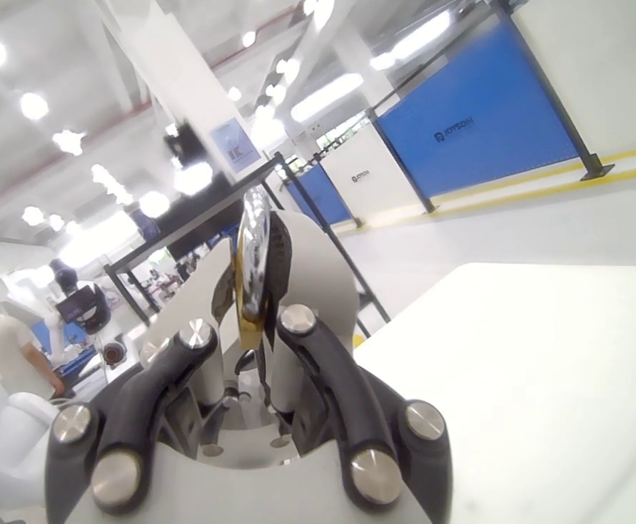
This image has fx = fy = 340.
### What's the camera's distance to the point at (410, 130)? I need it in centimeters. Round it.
roughly 318cm

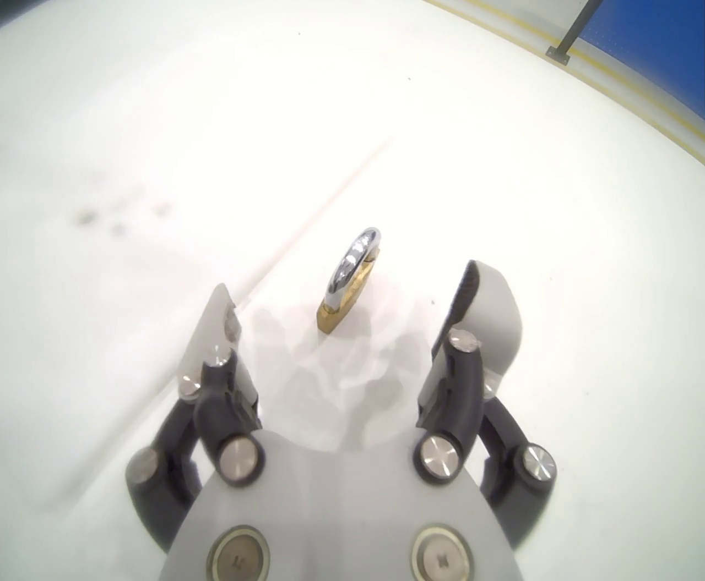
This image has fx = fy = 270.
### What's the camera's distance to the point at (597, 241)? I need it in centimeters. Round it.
roughly 19cm

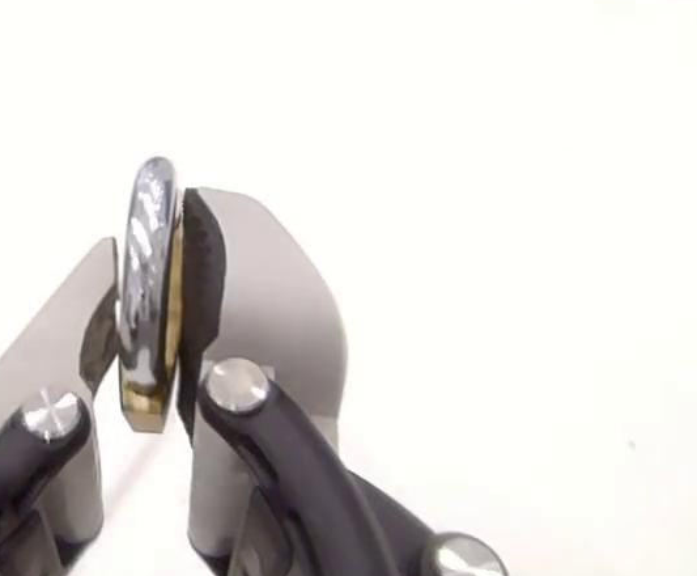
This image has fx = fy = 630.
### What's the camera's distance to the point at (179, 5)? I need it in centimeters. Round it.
roughly 44cm

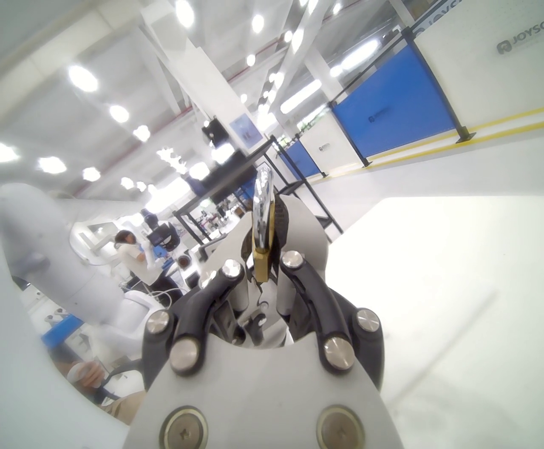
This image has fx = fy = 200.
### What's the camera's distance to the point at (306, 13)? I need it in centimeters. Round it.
roughly 409cm

